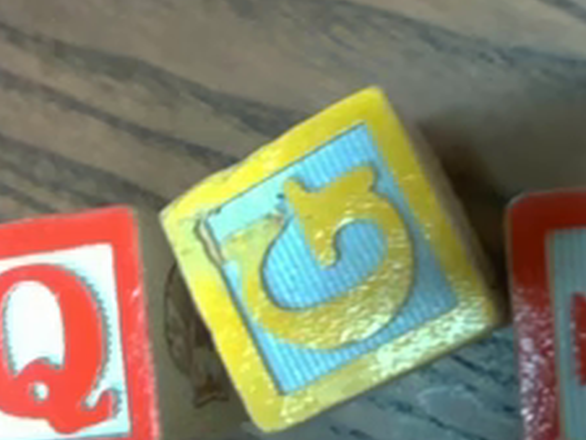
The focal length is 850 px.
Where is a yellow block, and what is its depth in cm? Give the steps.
Pixel: (326, 253)
Opposite edges: (205, 321), (452, 197)
Span in pixels = sqrt((452 - 205)^2 + (321 - 197)^2) = 276 px
Real span ≈ 3.0 cm
Depth = focal length * real span / span in pixels = 850 * 3.0 / 276 = 9.2 cm
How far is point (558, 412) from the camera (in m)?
0.087
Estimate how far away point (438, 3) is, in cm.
12.0
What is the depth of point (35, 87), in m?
0.134
